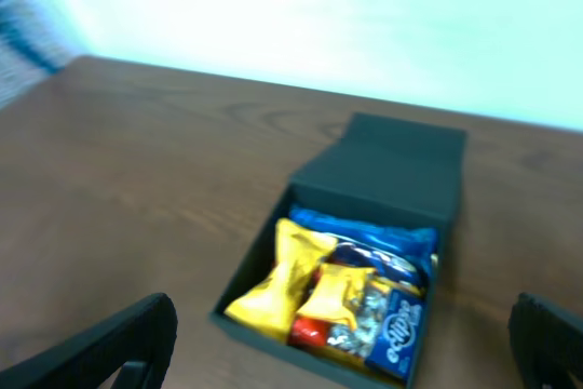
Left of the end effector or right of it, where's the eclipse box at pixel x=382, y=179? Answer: Right.
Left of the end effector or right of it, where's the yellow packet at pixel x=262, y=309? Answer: Left.
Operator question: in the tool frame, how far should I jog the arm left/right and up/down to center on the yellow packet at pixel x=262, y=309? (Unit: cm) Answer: 7.4 centimeters to the left, 17.2 centimeters down.
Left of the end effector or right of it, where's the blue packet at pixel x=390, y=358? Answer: Right.
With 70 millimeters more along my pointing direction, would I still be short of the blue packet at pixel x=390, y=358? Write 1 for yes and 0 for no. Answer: 1
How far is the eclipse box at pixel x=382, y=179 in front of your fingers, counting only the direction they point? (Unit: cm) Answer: 34.6 centimeters.
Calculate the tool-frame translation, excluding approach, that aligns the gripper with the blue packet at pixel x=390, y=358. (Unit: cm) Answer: 4.5 centimeters to the right, 19.1 centimeters down.
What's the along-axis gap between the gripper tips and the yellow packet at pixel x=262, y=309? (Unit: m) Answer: 0.189 meters.
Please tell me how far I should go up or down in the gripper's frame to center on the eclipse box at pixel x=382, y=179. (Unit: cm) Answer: 10.1 centimeters down.
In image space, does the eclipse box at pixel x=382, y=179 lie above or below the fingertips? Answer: Above.
